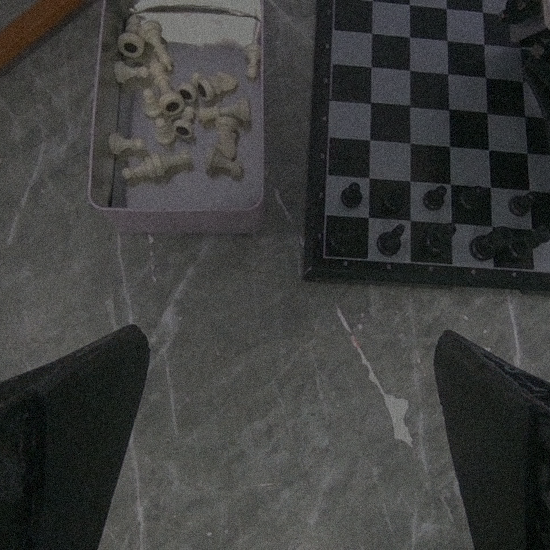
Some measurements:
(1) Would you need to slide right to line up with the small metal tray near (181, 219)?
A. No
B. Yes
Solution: A. No
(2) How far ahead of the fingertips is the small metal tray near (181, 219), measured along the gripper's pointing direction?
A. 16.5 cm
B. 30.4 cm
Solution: A. 16.5 cm
